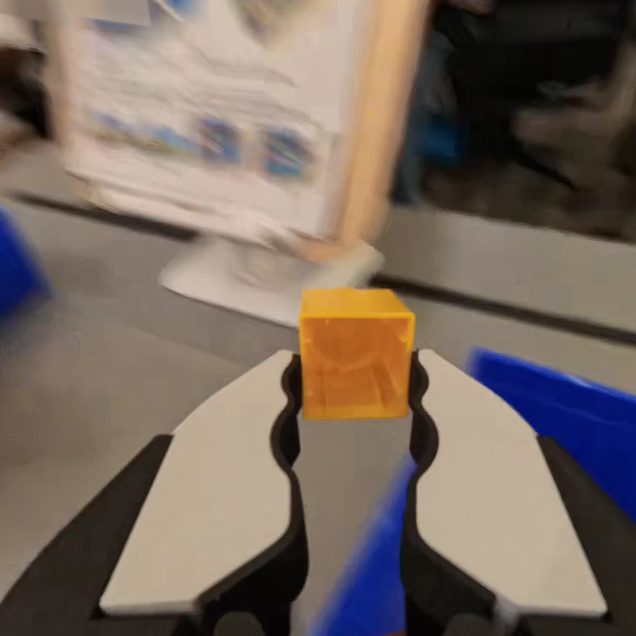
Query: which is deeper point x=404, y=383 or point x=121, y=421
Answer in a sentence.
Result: Between point x=404, y=383 and point x=121, y=421, the more distant from the lens is point x=121, y=421.
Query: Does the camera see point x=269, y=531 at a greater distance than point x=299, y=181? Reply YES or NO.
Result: NO
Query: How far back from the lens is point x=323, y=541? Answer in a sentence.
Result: The distance from the camera to point x=323, y=541 is 12.2 inches.
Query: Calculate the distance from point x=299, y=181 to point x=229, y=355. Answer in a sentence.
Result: The Euclidean distance from point x=299, y=181 to point x=229, y=355 measures 7.5 inches.
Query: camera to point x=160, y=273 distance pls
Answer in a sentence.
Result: From the lens, point x=160, y=273 is about 23.4 inches away.
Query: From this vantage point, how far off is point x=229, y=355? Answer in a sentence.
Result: The range from the camera to point x=229, y=355 is 18.4 inches.
